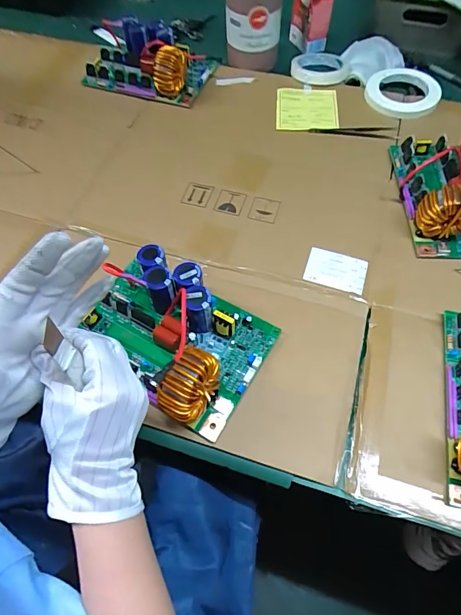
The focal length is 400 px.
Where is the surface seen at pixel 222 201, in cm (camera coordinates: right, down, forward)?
(-1.1, -13.8, 52.1)

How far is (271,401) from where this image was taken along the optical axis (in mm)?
398

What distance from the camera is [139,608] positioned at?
0.27m

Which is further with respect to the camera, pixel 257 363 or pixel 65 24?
pixel 65 24

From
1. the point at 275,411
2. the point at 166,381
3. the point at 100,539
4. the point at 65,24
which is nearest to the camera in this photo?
the point at 100,539

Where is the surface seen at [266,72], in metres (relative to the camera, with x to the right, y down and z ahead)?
(0.058, -0.376, 0.640)

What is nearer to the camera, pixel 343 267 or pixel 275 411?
pixel 275 411

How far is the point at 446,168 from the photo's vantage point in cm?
54.4

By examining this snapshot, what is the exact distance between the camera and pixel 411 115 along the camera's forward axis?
61.0cm

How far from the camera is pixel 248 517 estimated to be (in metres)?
0.46

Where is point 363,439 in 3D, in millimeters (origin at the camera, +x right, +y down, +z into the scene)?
(128, 127, 383)

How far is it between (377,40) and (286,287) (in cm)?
49.0

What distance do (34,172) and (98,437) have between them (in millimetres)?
427

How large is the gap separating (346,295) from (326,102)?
1.075 feet

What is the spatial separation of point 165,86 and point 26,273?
438 millimetres

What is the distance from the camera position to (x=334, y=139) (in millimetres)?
594

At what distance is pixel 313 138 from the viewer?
597 millimetres

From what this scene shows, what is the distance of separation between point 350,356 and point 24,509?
0.38m

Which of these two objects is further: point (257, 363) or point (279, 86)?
point (279, 86)

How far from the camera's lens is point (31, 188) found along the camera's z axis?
21.31 inches

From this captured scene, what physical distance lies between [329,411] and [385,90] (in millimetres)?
538

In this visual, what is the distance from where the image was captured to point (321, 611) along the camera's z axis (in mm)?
878

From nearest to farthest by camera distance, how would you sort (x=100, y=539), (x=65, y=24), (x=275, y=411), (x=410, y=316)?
1. (x=100, y=539)
2. (x=275, y=411)
3. (x=410, y=316)
4. (x=65, y=24)
